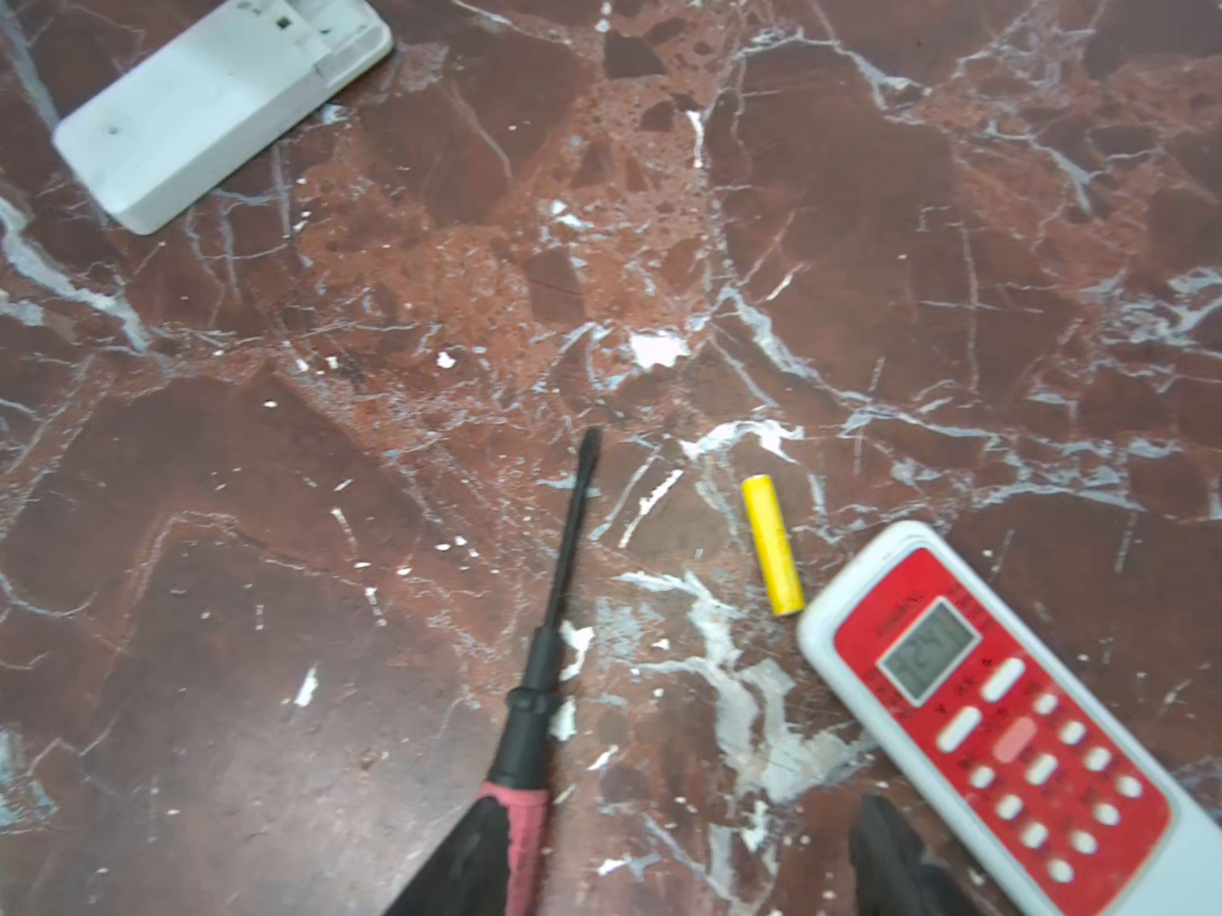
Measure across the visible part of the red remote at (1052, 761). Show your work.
True span ≈ 5.4 cm
Edges: (964, 845), (1106, 711)
Apparent span = √((1106 - 964)² + (845 - 711)²) = 195 px
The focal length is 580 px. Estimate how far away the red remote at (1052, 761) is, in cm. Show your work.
Distance from the camera = focal length × true span / apparent span = 580 × 5.4 / 195 = 16.1 cm
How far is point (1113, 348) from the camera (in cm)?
21.2
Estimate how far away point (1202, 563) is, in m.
0.193
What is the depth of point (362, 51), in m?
0.246
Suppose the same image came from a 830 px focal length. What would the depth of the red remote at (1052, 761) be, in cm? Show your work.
Distance from the camera = focal length × true span / apparent span = 830 × 5.4 / 195 = 23.0 cm
